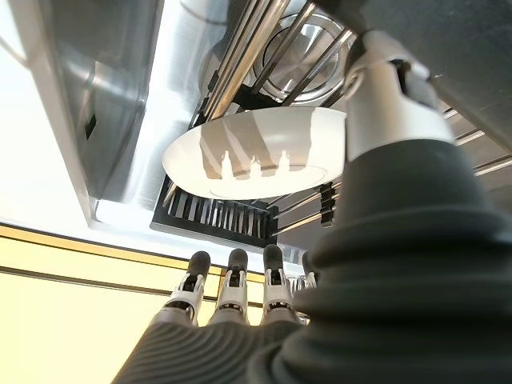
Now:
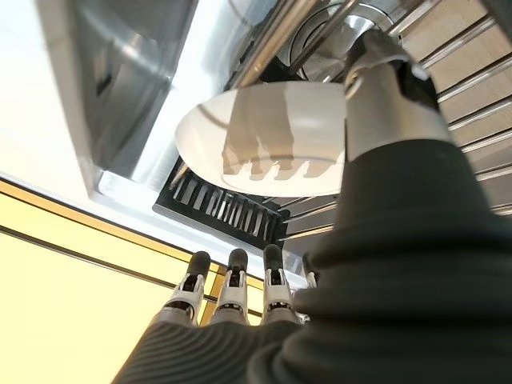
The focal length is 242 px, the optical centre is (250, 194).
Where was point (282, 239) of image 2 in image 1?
[275, 234]
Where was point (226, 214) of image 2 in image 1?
[219, 220]
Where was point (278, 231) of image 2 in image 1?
[270, 227]
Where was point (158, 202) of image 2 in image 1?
[155, 220]
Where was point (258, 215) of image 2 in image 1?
[250, 215]
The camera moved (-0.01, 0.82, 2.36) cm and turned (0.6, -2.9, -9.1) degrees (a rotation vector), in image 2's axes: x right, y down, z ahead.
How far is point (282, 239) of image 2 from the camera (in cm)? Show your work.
In image 1: (275, 234)
Lens distortion: small
With the camera's turn undone = (275, 234) rotated by (-0.6, 2.9, 9.1) degrees = (281, 241)
Parallax in y = 241 - 239 = 2 px, too small to triangulate
Estimated depth ~ 36.8 cm
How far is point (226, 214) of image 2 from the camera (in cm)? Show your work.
In image 1: (219, 220)
Lens distortion: small
With the camera's turn undone = (219, 220) rotated by (-0.6, 2.9, 9.1) degrees = (227, 218)
Parallax in y = 218 - 214 = 4 px, too small to triangulate
Estimated depth ~ 34.0 cm
